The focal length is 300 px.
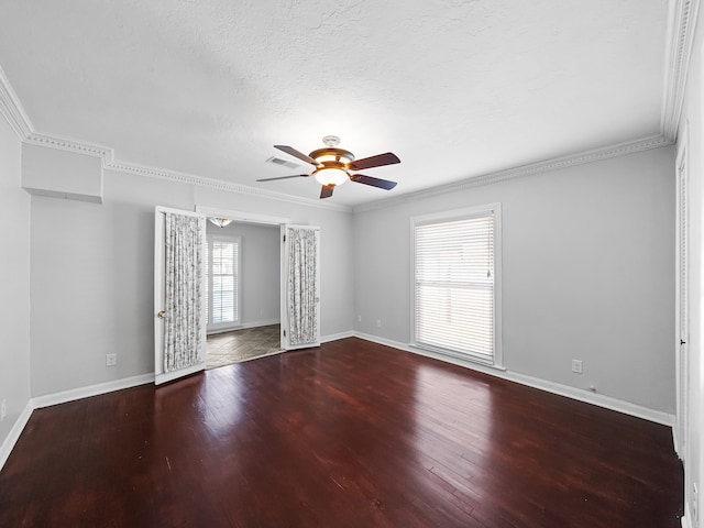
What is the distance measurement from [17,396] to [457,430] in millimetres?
3731

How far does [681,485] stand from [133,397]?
15.1 feet

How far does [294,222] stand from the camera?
5.05 metres

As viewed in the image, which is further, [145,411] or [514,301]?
[514,301]

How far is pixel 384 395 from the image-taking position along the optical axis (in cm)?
321

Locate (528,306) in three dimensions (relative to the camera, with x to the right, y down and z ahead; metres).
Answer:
(2.10, 0.50, 3.52)

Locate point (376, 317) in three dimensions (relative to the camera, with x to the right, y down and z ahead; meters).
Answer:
(0.45, 0.98, 5.42)

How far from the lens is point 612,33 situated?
1515mm

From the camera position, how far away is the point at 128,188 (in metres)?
3.47

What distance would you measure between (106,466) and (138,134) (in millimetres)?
2681

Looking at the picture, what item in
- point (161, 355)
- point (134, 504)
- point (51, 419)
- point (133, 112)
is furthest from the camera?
point (161, 355)

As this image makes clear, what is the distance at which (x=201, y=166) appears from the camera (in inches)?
139

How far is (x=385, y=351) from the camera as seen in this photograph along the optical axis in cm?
483

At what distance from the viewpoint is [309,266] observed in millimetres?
5016

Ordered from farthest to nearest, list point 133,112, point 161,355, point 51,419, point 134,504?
point 161,355, point 51,419, point 133,112, point 134,504

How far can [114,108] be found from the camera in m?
2.23

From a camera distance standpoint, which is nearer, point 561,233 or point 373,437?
point 373,437

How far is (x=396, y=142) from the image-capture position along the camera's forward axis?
9.30 ft

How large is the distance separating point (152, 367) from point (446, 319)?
394 centimetres

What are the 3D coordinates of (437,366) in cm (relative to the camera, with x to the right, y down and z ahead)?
(118, 142, 410)

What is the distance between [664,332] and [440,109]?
9.25 ft

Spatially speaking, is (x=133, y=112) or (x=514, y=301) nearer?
(x=133, y=112)

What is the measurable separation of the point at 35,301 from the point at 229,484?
274 cm
